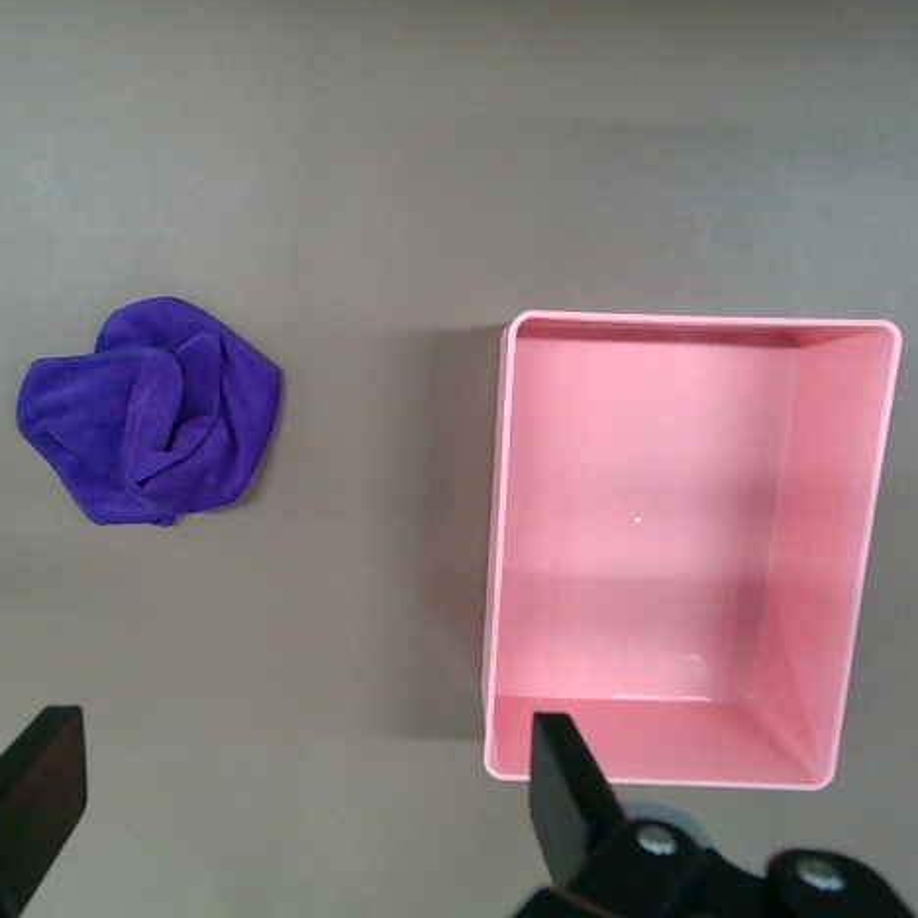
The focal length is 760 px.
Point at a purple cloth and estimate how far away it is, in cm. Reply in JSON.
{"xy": [153, 426], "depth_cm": 54.3}
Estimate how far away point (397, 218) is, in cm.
55.1
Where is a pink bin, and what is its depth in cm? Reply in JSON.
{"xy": [689, 461], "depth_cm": 57.2}
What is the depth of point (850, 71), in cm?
52.2
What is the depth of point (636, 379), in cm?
56.4
